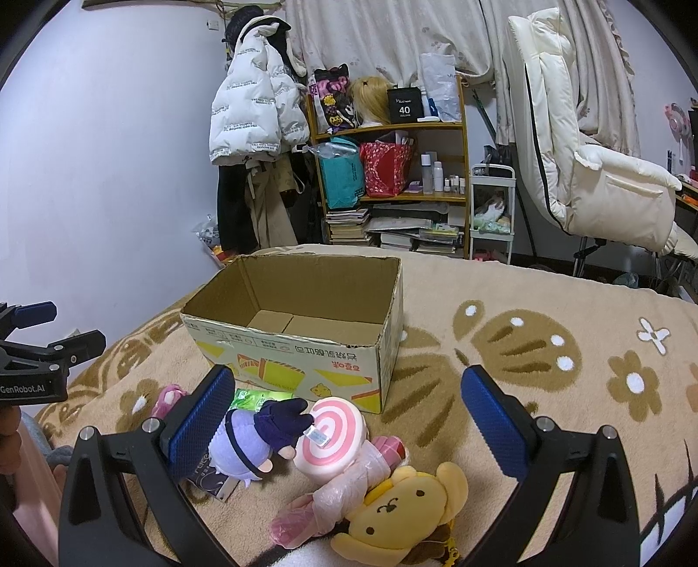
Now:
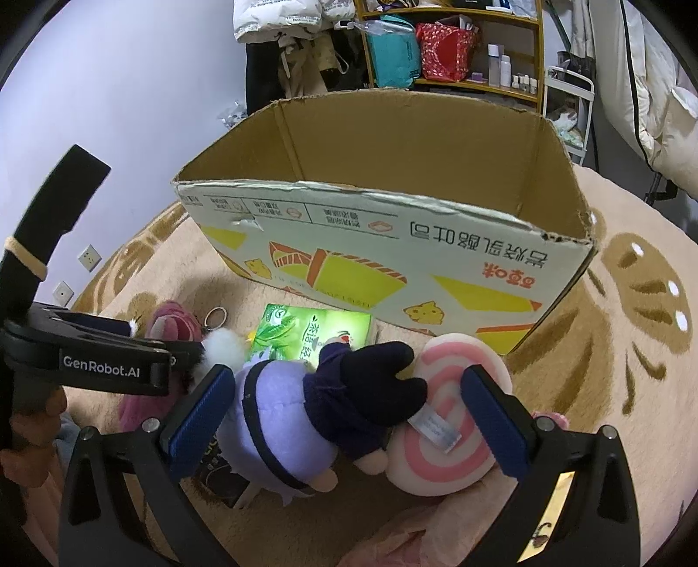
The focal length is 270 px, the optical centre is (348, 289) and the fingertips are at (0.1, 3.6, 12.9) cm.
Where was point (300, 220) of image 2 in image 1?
[251, 344]
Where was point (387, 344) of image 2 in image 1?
[291, 402]
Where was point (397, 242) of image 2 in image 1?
[293, 354]
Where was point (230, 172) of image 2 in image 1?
[212, 306]
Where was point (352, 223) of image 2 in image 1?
[273, 347]
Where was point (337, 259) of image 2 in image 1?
[271, 363]
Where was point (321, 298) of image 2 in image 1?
[268, 386]
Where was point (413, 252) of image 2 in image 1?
[301, 359]
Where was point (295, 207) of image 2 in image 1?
[249, 338]
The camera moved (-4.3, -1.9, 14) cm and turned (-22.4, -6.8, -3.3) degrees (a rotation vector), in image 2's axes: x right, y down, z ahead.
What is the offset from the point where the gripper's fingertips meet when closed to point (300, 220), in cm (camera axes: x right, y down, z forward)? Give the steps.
In image 1: (251, 344)
Lens distortion: too large to triangulate
Estimated depth ≈ 12.6 cm
Right of the camera = (x − centre x) × depth ÷ focal length = (300 − 348) × 12.6 ÷ 270 = -2.2 cm
Down from the camera = (y − centre y) × depth ÷ focal length = (220 − 289) × 12.6 ÷ 270 = -3.2 cm
Offset = (right, down, depth) − fingertips = (-2.2, -3.2, 12.6) − (0.1, 3.6, 12.9) = (-2.3, -6.8, -0.3) cm
Between the fingers? no
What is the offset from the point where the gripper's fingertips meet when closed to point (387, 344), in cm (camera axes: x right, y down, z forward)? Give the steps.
In image 1: (291, 402)
Lens distortion: too large to triangulate
Estimated depth ≈ 11.7 cm
Right of the camera = (x − centre x) × depth ÷ focal length = (387 − 348) × 11.7 ÷ 270 = 1.7 cm
Down from the camera = (y − centre y) × depth ÷ focal length = (344 − 289) × 11.7 ÷ 270 = 2.4 cm
Offset = (right, down, depth) − fingertips = (1.7, 2.4, 11.7) − (0.1, 3.6, 12.9) = (1.6, -1.2, -1.2) cm
Between the fingers? maybe
